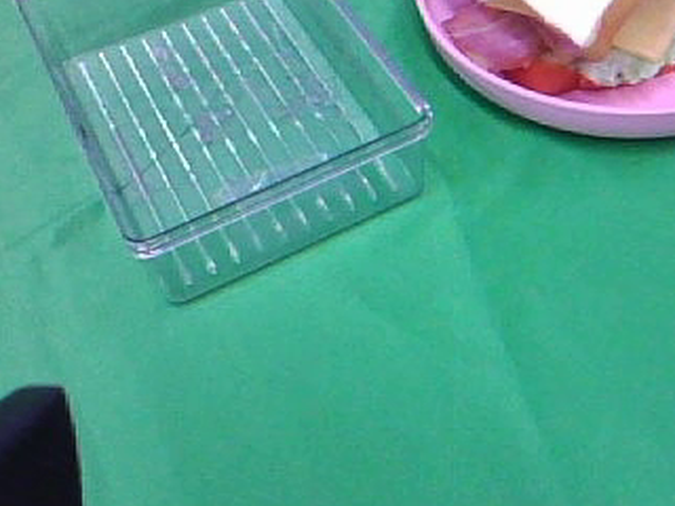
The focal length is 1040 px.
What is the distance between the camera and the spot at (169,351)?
43.0 centimetres
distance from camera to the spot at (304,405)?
40.8 centimetres
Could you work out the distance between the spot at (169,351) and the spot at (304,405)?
6.2 centimetres
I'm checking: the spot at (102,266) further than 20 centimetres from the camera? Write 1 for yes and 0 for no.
1
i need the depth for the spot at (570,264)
43.1 centimetres
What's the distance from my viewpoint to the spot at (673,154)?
45.9 centimetres
